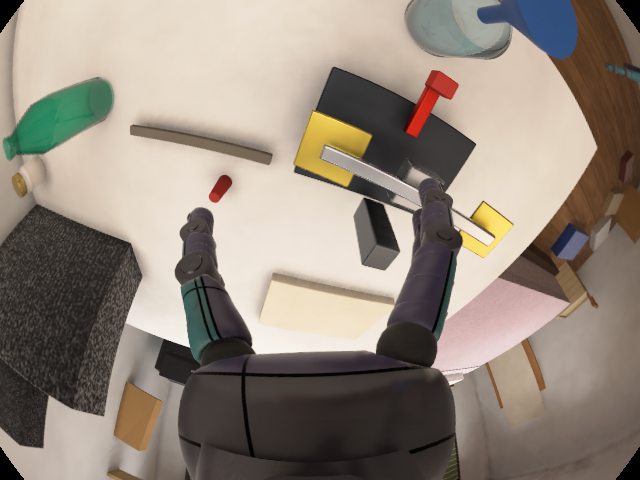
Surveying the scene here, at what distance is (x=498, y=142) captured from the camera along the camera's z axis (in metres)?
0.248

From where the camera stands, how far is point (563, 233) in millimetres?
1358

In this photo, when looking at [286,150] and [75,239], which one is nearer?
[286,150]

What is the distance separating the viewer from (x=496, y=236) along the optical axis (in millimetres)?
165

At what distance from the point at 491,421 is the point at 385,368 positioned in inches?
195.15

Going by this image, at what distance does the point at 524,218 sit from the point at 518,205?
5.1cm

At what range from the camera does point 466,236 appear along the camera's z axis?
173 millimetres

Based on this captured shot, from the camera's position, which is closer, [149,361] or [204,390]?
[204,390]

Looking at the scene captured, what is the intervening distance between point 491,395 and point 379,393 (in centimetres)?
488.0

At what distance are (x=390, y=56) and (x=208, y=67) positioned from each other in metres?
0.213

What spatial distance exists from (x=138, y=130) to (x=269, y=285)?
359mm

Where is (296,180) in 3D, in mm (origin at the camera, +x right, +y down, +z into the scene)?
(-32, -82, 308)

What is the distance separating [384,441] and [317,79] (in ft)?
0.941

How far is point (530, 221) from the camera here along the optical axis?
0.342m

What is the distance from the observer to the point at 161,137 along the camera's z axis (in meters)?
0.232

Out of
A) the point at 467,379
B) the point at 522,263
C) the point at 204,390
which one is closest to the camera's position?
the point at 204,390

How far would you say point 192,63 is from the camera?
0.622 feet

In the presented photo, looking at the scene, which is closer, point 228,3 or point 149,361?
point 228,3

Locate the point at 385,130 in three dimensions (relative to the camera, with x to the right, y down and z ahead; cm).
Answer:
(6.6, -11.0, 20.5)

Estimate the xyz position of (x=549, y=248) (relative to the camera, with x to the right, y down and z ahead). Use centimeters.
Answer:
(237.9, 8.8, 152.6)

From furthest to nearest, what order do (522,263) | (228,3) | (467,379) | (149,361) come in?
1. (467,379)
2. (149,361)
3. (522,263)
4. (228,3)

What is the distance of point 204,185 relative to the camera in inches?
12.17

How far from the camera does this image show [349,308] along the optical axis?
488 mm
